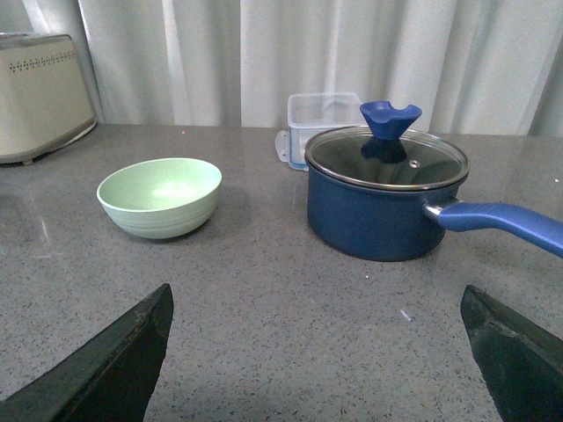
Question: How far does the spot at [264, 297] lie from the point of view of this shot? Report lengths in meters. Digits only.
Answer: 0.306

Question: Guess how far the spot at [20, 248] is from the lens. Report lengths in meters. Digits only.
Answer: 0.373

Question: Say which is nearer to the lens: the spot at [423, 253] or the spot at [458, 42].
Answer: spot at [423, 253]

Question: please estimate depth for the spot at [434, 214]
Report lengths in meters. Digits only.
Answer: 0.303

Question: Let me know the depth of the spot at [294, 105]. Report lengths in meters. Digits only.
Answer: 0.699

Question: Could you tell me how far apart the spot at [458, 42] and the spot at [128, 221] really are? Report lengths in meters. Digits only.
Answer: 0.644

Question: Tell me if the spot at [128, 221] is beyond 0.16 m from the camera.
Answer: Yes.

